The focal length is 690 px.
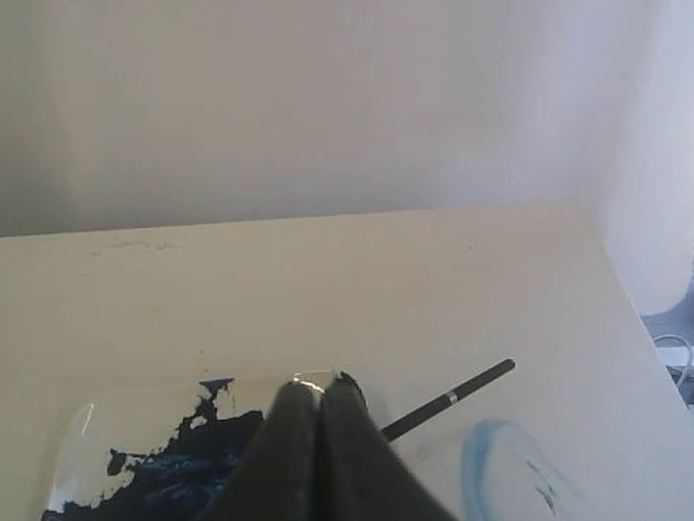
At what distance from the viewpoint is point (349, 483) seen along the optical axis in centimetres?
8.8

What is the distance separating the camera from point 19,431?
55.1 cm

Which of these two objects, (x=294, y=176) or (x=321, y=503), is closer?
(x=321, y=503)

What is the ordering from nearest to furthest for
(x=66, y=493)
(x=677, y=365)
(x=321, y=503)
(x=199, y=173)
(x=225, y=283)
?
(x=321, y=503) → (x=66, y=493) → (x=225, y=283) → (x=199, y=173) → (x=677, y=365)

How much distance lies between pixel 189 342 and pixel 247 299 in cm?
7.2

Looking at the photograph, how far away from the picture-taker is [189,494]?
1.627ft

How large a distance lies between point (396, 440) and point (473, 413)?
65 mm

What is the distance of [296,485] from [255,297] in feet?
1.901

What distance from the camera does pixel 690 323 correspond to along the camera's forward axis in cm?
193.3

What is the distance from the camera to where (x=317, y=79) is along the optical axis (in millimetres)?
733

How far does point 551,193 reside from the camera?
2.741 ft

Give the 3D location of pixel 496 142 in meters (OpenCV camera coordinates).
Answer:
(0.166, -0.132, 0.790)

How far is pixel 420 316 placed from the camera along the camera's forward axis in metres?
0.633

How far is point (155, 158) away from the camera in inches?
31.06

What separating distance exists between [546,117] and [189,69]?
38.7 cm

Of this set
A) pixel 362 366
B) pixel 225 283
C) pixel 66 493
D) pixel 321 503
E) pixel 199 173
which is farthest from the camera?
pixel 199 173

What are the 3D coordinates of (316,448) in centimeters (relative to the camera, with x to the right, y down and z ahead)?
(-0.4, 2.7, 9.9)

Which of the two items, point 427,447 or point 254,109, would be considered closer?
point 427,447

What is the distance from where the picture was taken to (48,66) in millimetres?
711

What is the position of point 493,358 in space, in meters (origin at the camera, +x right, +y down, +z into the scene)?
(0.122, 0.082, 0.590)

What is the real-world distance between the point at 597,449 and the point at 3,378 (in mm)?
488

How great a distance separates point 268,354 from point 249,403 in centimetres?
6.1
